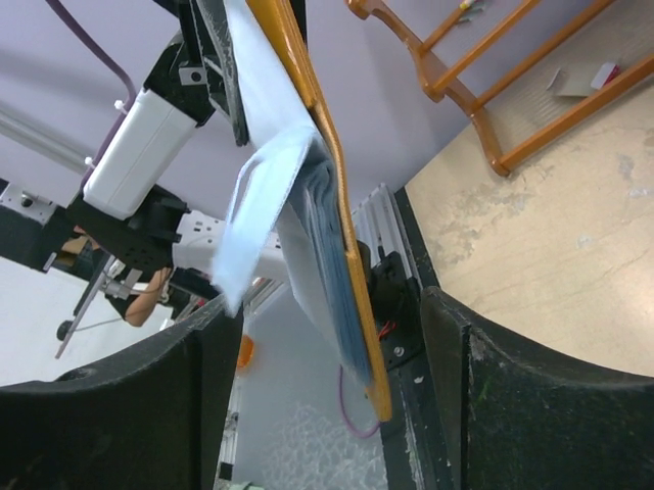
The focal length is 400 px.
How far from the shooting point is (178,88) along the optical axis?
1.087 feet

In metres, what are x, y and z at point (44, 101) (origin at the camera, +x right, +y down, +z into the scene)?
(-0.485, -0.249, 0.663)

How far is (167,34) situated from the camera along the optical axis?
23.55 inches

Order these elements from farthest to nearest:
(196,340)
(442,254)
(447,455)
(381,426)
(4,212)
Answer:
(4,212) → (442,254) → (381,426) → (447,455) → (196,340)

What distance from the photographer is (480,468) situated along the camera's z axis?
0.09m

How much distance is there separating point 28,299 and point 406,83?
2.85 metres

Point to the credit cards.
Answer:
(325, 250)

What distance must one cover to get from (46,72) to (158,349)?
753 millimetres

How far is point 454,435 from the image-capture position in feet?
0.35

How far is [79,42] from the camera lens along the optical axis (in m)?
0.60

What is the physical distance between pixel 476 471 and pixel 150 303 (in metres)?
1.69

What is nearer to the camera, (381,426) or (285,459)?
(381,426)

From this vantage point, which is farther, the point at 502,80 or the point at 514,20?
the point at 502,80

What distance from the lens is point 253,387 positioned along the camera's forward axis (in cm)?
86.6

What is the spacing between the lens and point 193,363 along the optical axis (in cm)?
9.5

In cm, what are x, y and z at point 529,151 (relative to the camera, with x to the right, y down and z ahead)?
(26.2, -13.2, 53.1)

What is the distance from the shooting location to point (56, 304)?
2.62 meters

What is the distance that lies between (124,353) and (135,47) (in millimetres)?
674
